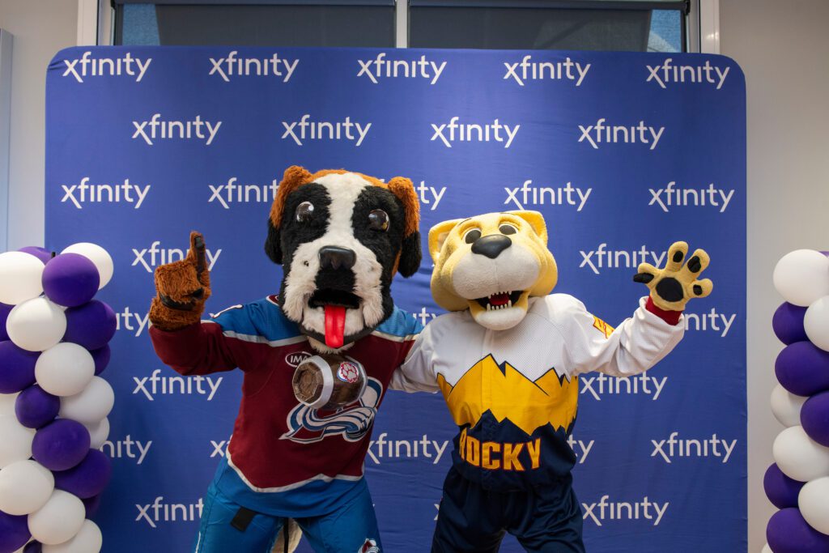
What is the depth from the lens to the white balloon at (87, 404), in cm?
228.9
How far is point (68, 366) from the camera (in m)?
2.178
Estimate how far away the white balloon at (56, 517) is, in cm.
222.1
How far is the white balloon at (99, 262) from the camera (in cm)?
234.8
